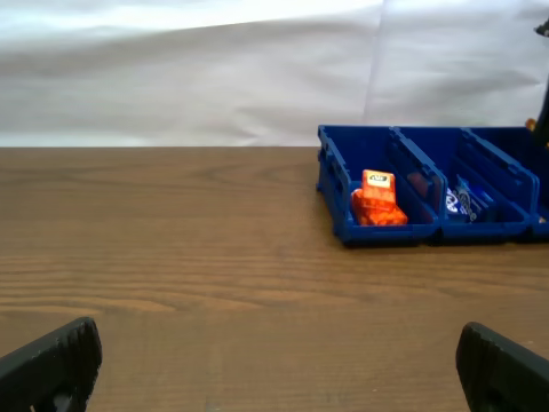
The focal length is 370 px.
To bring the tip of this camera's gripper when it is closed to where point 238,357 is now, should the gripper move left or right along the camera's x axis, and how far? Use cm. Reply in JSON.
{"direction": "left", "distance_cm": 2.6}

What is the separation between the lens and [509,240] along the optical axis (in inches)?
16.49

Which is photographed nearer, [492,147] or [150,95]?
[492,147]

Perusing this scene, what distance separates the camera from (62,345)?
0.085m

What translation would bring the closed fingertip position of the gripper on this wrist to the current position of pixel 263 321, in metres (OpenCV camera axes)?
(-0.008, 0.059, 0.211)

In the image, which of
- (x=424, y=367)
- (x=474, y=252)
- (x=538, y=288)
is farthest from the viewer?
(x=474, y=252)

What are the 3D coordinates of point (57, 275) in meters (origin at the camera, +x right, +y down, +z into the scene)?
(-0.201, 0.064, 0.340)

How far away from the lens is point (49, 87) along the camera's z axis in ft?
1.789

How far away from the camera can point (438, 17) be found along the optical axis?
53.1cm

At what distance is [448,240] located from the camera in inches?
15.88

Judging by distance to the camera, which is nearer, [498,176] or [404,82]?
[498,176]

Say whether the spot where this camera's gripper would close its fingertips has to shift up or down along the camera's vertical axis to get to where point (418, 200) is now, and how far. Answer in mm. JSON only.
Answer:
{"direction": "up", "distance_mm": 42}

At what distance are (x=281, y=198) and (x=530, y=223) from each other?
10.76 inches

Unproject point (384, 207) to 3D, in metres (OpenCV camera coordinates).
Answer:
(0.119, 0.002, 0.400)

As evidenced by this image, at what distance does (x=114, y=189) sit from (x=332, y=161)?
28.1cm

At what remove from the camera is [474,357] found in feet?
0.275

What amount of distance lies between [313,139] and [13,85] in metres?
0.462

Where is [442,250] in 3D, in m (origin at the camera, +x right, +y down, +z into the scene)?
(0.180, 0.047, 0.399)

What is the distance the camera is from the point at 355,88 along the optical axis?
1.883ft

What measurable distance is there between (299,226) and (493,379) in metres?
0.351

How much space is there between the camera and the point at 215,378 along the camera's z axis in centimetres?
26.1

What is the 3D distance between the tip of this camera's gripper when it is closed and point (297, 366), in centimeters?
19.5

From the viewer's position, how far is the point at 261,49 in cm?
53.7

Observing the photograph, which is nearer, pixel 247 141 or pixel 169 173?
pixel 169 173

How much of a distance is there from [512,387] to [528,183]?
1.244 feet

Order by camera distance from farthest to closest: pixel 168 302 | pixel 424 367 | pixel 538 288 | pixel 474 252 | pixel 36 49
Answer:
pixel 36 49, pixel 474 252, pixel 538 288, pixel 168 302, pixel 424 367

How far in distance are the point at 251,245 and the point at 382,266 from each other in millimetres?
136
